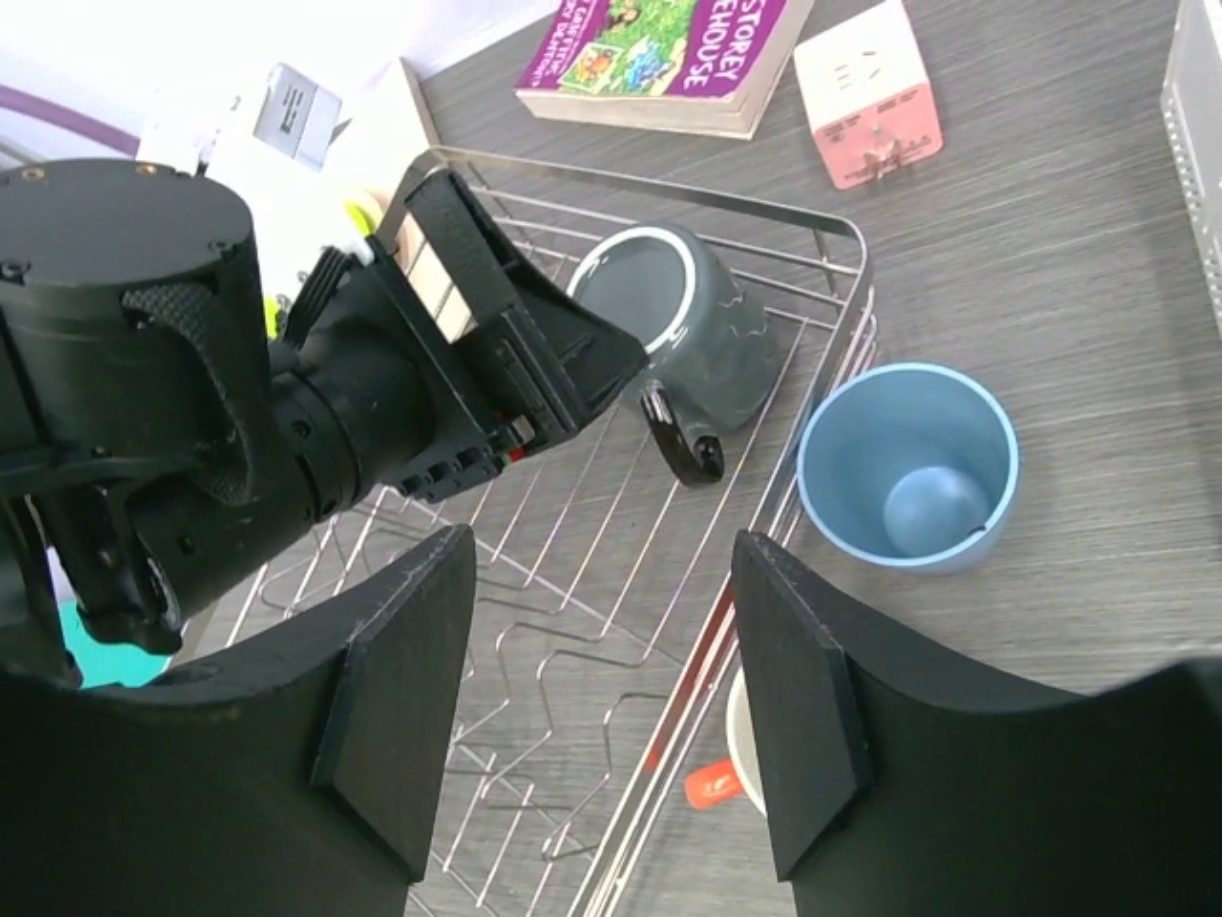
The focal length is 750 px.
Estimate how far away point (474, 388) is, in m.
0.255
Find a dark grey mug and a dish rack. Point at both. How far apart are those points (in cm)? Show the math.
Dark grey mug: pixel (652, 277), depth ≈ 34.4 cm
Dish rack: pixel (600, 654), depth ≈ 43.3 cm
Offset across the image ≈ 19.8 cm
Depth offset = 43.3 - 34.4 = 8.9 cm
Total distance = √(offset across the image² + depth offset²) = √(19.8² + 8.9²) = 21.7 cm
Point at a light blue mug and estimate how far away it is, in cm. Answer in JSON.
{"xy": [909, 449], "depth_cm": 35.2}
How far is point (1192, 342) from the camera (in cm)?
32.8
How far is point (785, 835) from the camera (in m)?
0.102
